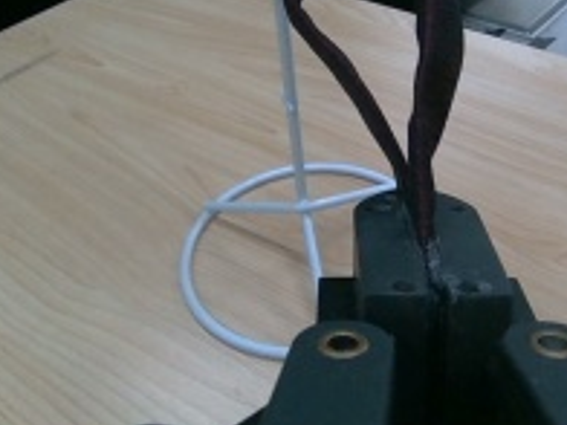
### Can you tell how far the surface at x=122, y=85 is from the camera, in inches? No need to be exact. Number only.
19

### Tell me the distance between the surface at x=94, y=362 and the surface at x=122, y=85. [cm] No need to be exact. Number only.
24

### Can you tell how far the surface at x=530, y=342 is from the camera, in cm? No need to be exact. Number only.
7

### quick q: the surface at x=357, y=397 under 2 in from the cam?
no

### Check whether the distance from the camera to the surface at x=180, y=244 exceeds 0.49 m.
no

